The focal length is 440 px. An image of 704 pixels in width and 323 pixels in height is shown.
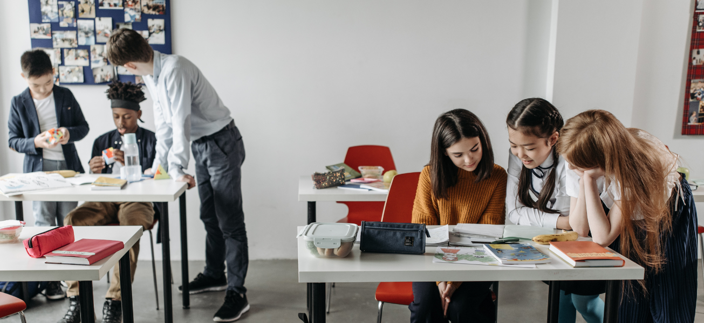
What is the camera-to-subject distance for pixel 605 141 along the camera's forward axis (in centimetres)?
134

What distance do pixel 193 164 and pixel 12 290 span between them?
4.43ft

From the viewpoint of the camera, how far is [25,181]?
2186 millimetres

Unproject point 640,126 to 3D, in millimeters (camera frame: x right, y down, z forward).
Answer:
(2170, -266, 3309)

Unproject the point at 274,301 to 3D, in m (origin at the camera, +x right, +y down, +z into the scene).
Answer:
(-0.47, 0.85, 2.67)

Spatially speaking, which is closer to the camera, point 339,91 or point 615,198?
point 615,198

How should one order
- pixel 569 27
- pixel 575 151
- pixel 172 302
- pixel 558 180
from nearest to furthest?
pixel 575 151 < pixel 558 180 < pixel 172 302 < pixel 569 27

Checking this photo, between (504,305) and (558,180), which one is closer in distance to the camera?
(558,180)

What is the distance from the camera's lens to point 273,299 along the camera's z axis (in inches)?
106

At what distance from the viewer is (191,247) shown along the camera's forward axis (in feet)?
11.3

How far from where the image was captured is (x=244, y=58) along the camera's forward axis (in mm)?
3256

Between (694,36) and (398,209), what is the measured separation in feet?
9.25

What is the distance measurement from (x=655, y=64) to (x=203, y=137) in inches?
127

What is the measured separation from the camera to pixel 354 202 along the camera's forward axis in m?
2.92

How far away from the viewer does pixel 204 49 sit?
10.6ft

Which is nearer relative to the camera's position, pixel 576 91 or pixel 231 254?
pixel 231 254

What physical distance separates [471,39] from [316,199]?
73.9 inches

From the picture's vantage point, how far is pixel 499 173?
72.7 inches

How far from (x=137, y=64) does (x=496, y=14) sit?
2.50m

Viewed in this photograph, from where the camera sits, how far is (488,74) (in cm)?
338

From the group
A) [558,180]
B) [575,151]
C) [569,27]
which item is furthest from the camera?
[569,27]

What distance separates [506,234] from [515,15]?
92.7 inches

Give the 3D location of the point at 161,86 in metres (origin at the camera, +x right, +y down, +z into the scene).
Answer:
(-1.04, -0.41, 2.39)
